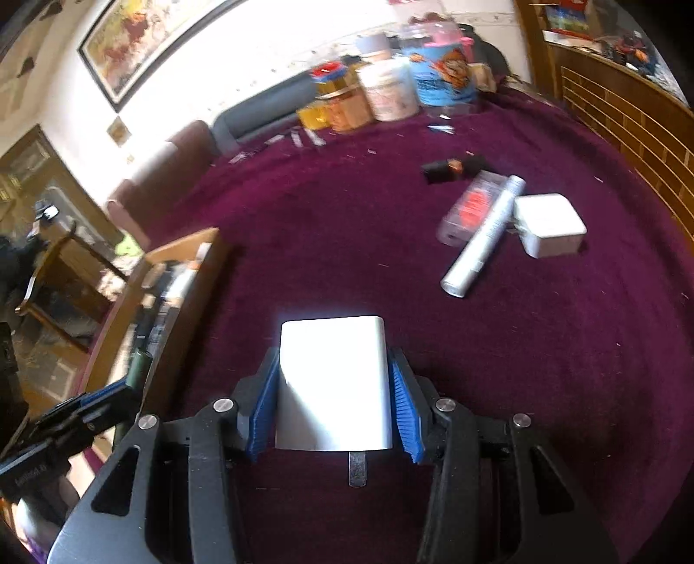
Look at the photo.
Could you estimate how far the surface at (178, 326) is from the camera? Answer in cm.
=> The depth is 23.2 cm.
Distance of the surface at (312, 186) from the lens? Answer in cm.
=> The depth is 34.4 cm.
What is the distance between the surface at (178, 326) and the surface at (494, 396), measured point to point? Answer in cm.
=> Roughly 26.9 cm in a straight line.
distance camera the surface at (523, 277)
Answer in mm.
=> That's 153 mm.
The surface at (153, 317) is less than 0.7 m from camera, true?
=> Yep
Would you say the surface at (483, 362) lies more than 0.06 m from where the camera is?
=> Yep
